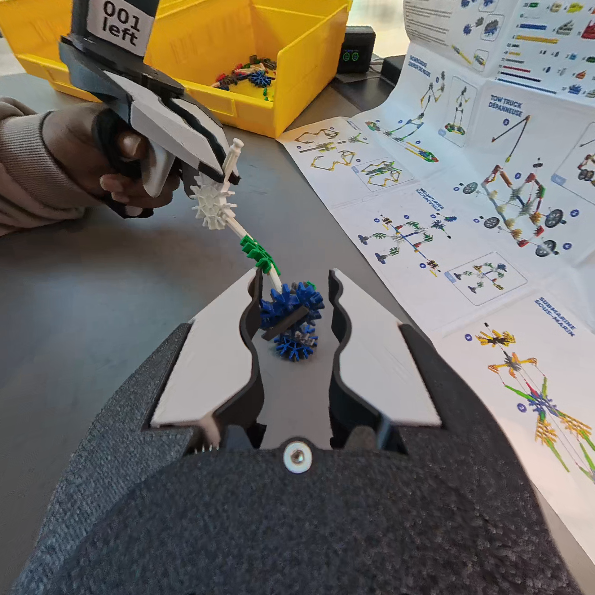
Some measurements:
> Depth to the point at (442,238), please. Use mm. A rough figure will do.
In this image, the depth of the point at (442,238) is roughly 287 mm.
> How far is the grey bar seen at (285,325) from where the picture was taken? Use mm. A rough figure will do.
Looking through the camera, the grey bar seen at (285,325) is about 166 mm away.
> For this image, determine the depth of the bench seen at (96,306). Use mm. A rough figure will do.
The bench seen at (96,306) has a depth from the camera of 234 mm.
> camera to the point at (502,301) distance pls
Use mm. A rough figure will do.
In this image, the depth of the point at (502,301) is roughly 245 mm.
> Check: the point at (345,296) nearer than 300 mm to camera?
yes
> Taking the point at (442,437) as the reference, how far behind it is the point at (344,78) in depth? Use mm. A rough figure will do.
The extra depth of the point at (344,78) over the point at (442,437) is 445 mm.
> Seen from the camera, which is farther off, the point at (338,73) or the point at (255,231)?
Between the point at (338,73) and the point at (255,231), the object deeper in the scene is the point at (338,73).
